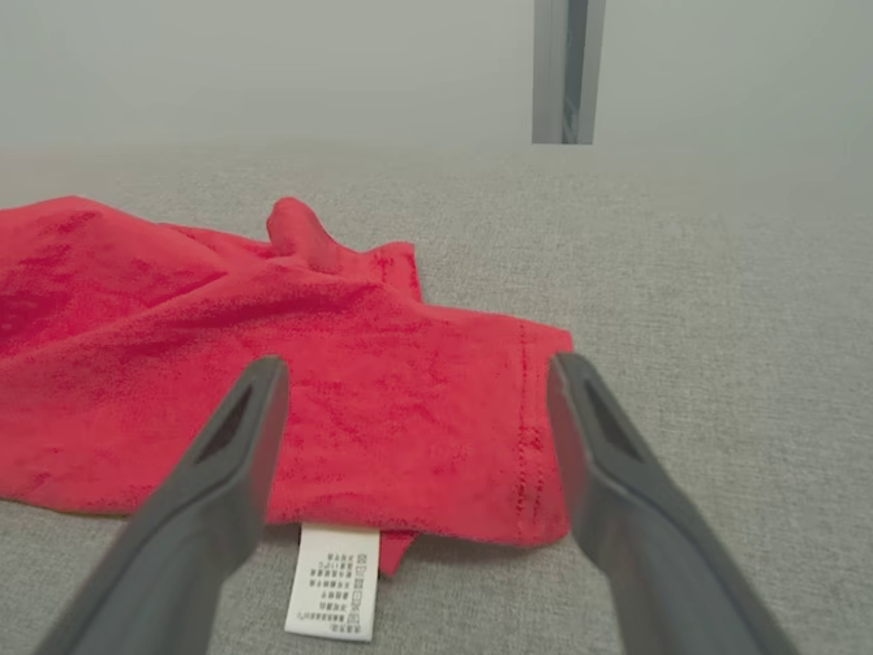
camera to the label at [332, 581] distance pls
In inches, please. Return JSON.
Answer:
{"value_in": 6.8}
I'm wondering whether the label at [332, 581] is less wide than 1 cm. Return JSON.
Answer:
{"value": false}
